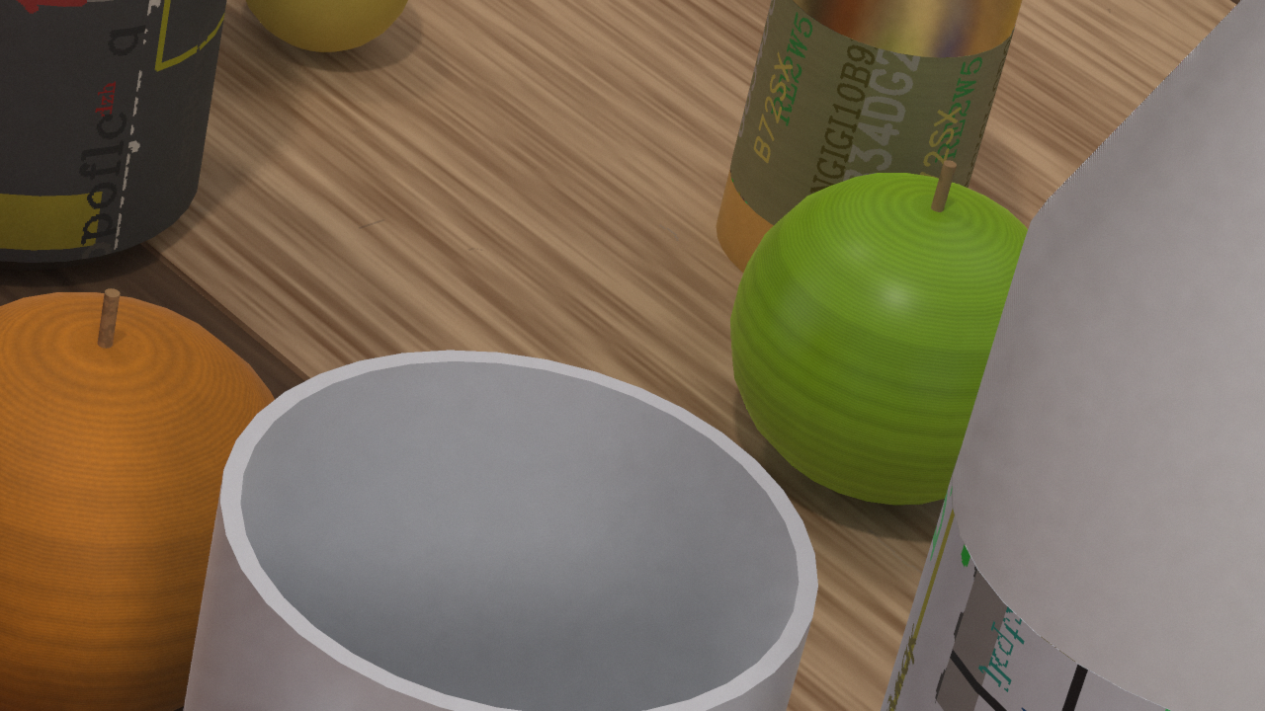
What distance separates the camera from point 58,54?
2.337ft

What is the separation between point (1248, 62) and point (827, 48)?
12.76 inches

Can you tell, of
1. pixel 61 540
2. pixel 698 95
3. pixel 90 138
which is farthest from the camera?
pixel 698 95

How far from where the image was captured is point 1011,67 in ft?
2.937

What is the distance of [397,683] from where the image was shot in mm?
529

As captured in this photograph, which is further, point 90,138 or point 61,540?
point 90,138

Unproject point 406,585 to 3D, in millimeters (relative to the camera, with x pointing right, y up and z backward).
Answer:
(-37, -38, -622)

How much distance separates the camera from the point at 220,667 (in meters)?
0.555

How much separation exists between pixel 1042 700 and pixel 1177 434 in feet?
0.148

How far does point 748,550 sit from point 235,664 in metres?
0.088

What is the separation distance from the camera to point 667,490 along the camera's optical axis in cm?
60.3

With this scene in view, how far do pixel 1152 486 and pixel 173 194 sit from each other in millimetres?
348

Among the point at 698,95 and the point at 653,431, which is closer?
the point at 653,431

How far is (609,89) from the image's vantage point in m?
0.850

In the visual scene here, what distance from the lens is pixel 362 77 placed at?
83.3 cm

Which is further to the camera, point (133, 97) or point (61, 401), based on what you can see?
point (133, 97)

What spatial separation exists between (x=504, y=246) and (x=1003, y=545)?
1.089 ft

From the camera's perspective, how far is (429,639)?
630 millimetres

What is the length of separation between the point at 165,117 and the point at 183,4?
0.026 meters

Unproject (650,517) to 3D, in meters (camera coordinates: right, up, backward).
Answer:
(0.003, -0.026, -0.607)

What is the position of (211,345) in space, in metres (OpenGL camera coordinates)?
(-0.070, 0.002, -0.629)

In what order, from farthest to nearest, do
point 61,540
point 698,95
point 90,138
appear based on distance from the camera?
point 698,95 > point 90,138 > point 61,540

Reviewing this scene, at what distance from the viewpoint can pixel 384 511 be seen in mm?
611
